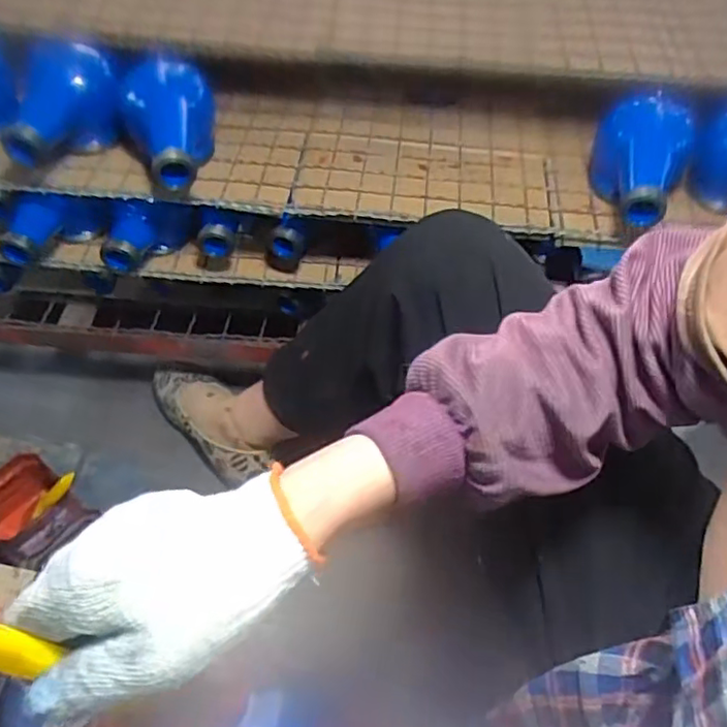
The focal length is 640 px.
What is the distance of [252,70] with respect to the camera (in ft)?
2.33

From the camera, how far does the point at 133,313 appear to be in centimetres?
85.2

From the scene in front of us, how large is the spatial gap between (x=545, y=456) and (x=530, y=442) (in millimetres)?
18

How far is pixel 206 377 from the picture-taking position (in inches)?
32.89

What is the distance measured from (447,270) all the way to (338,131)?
0.32 meters

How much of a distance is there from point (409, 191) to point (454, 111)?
0.16 meters

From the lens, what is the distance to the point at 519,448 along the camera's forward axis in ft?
1.05

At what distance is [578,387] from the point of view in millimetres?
310

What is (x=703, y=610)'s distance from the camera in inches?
10.24

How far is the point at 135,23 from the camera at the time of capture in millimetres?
686

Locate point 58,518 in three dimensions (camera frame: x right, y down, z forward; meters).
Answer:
(-0.318, 0.162, 0.672)

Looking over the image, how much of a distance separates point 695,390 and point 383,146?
0.51 m

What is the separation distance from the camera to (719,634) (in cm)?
24.6

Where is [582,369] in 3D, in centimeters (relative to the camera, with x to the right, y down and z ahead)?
(10.6, 0.3, 31.2)

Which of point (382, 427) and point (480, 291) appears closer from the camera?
point (382, 427)

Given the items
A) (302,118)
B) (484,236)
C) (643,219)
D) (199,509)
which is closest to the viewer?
(199,509)

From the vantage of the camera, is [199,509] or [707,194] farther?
[707,194]

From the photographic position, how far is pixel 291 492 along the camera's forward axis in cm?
28.3

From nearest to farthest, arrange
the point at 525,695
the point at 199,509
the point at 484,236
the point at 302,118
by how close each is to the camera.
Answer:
the point at 199,509, the point at 525,695, the point at 484,236, the point at 302,118

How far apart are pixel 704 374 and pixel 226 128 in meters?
0.61

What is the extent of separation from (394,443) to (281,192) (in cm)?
42.9

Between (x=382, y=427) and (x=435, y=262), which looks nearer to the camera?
(x=382, y=427)

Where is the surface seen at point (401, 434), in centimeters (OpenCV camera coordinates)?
(1.8, 3.3, 30.0)
